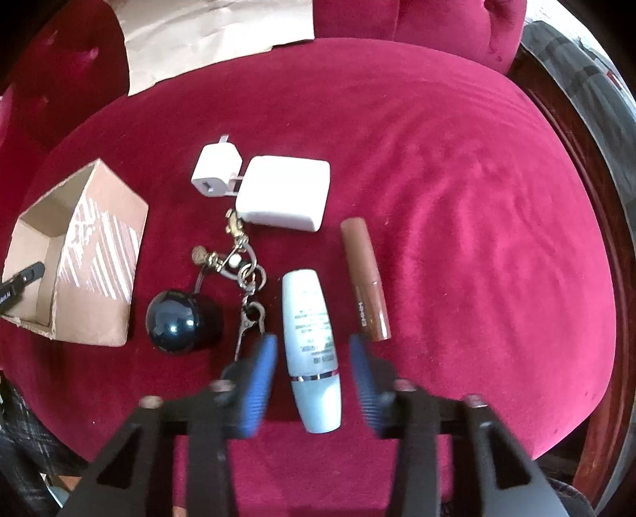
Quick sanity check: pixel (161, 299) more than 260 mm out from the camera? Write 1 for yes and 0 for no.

0

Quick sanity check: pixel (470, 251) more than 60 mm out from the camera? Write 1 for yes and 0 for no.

1

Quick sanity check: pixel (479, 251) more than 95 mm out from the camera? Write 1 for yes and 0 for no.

1

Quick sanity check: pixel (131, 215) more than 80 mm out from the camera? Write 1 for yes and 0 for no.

1

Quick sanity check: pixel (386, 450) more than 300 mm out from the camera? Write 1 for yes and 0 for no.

0

